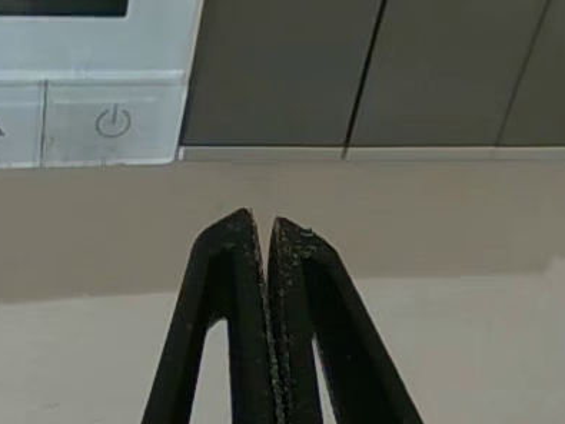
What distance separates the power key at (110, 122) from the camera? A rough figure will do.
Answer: 0.14 meters.
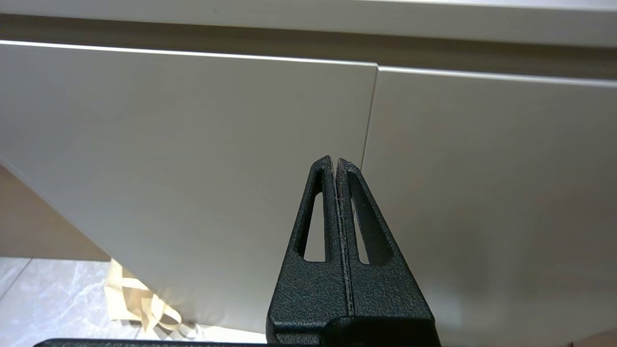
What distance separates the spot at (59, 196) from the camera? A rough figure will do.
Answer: 0.49 meters.
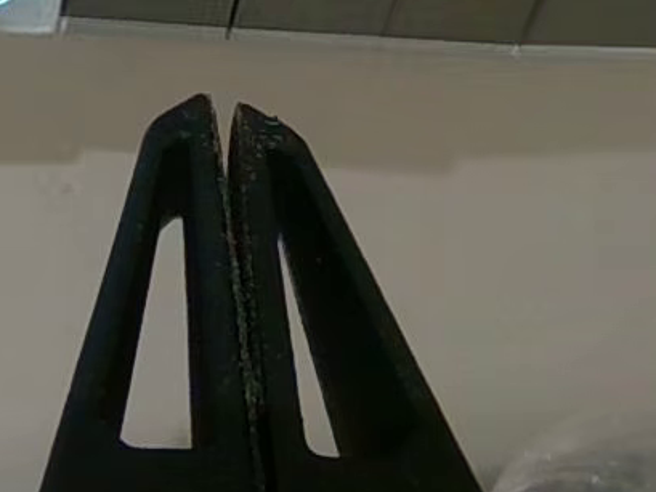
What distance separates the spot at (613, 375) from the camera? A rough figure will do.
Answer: 0.34 meters.
